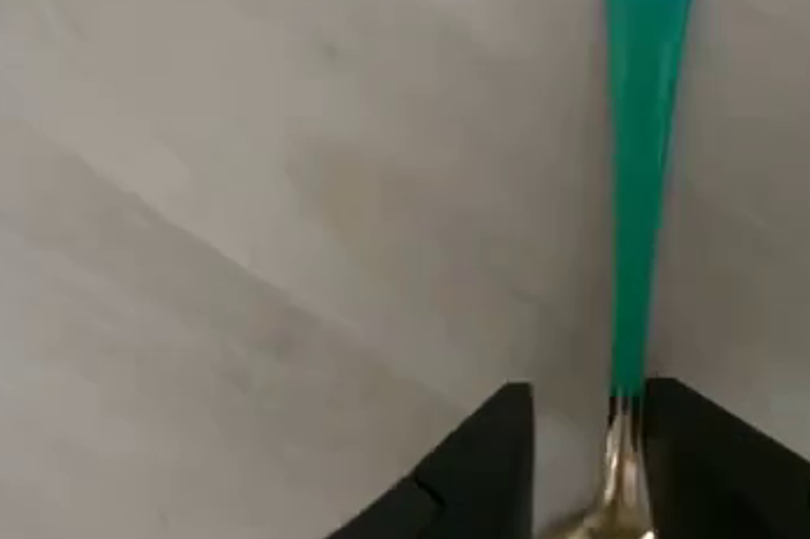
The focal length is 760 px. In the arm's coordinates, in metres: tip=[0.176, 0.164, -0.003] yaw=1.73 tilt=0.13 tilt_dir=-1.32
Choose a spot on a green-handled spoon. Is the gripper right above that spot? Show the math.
Green-handled spoon: at (647, 136)
Where the gripper would land: (585, 373)
Error right in the picture ≈ 0.007 m
Error up in the picture ≈ 0.037 m
Picture right, in the arm's axes = (cos(yaw), sin(yaw)) = (cos(1.73), sin(1.73)) = (-0.159, 0.987)
Picture up, in the arm's axes = (-sin(yaw), cos(yaw)) = (-0.987, -0.159)
Move = error right * picture right + error up * picture up = 0.007 * (-0.159, 0.987) + 0.037 * (-0.987, -0.159) = (-0.038, 0.001) m
Target = tip + move = (0.176, 0.164) + (-0.038, 0.001) = (0.138, 0.165) m
Distance to move = sqrt((-0.038)^2 + 0.001^2) = 0.038 m
Lined up (within 0.02 m)? 0.038 >= 0.02, so no
